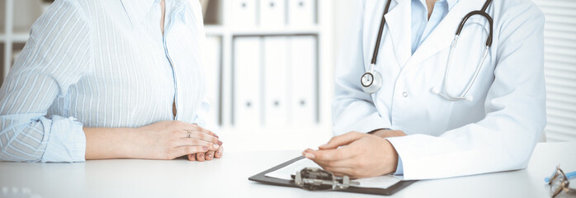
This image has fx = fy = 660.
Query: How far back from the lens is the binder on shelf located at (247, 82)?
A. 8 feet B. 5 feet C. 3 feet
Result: A
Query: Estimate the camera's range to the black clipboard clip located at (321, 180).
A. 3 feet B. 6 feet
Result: A
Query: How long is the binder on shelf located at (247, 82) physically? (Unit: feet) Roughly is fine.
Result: 1 foot
